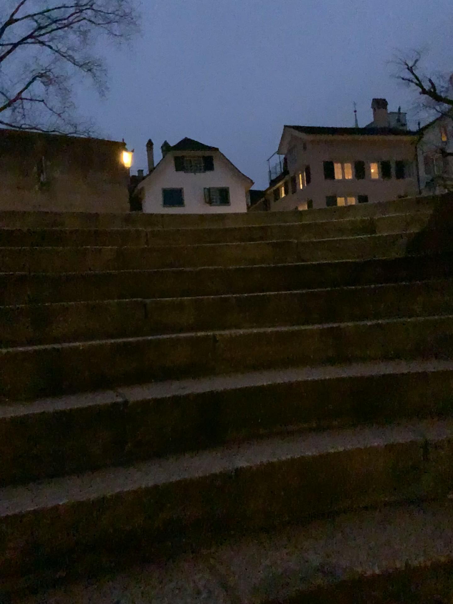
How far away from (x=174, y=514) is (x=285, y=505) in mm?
323

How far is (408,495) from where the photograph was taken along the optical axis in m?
1.48

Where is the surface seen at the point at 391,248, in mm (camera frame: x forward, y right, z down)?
(3209, 1064, -305)

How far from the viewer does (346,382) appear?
1842mm

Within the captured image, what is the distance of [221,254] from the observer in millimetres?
3061

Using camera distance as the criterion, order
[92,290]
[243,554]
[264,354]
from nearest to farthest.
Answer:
[243,554], [264,354], [92,290]

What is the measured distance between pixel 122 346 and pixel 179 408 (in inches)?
18.1

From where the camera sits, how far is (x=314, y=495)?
1.44 m

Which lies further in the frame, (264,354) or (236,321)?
(236,321)

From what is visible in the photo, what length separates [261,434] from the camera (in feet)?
5.60

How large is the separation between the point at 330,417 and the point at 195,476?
0.64 meters

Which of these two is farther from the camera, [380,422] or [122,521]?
[380,422]

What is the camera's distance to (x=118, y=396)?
1.62m

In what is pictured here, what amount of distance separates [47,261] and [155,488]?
176 cm

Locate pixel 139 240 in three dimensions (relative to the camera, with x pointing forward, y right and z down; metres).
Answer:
(3.12, -0.54, -0.34)

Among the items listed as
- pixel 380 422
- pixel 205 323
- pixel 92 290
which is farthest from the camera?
pixel 92 290

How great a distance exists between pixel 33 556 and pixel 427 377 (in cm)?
145

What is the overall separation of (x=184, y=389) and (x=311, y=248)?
180 centimetres

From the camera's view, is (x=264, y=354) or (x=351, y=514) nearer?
(x=351, y=514)

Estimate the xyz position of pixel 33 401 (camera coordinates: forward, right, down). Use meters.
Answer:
(1.61, -0.62, 0.34)

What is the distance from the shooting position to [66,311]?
2.26 metres

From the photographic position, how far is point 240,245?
3230 millimetres

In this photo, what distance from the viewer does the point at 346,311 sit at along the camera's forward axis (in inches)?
97.0
